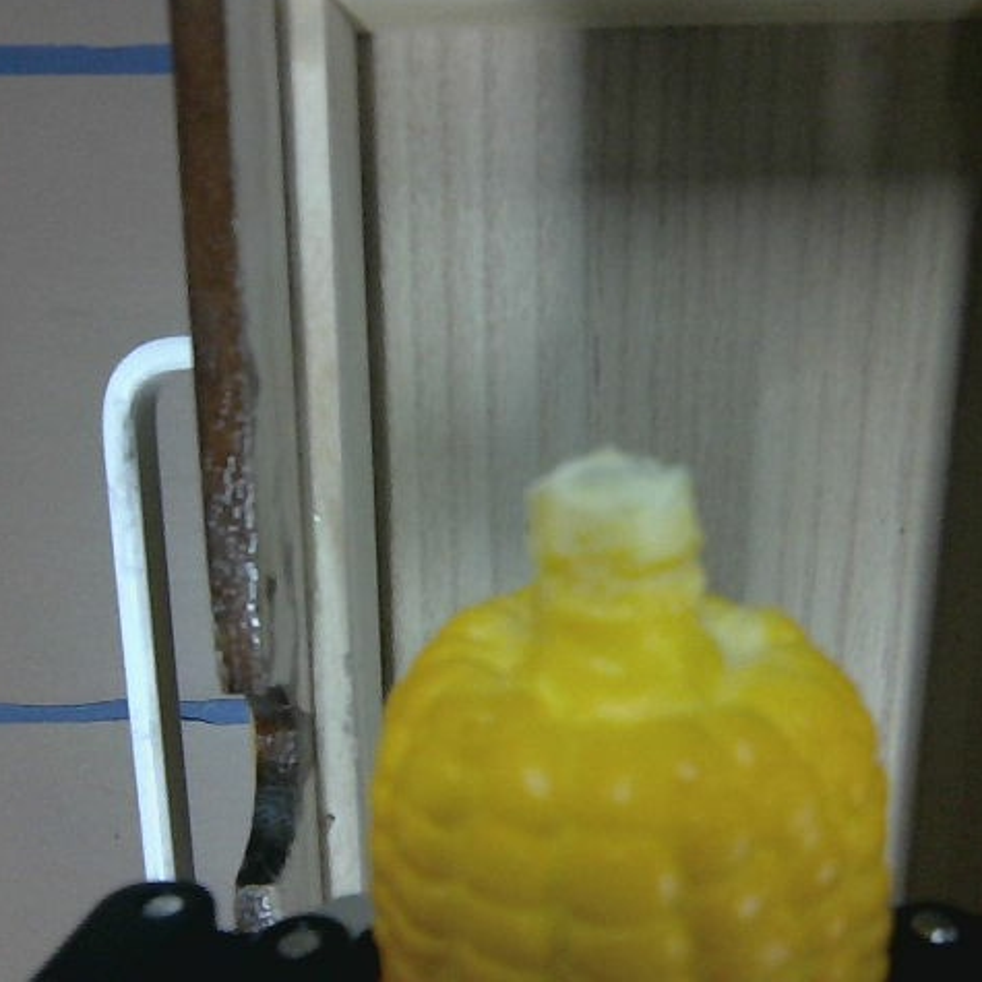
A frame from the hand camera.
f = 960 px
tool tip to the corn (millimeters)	69
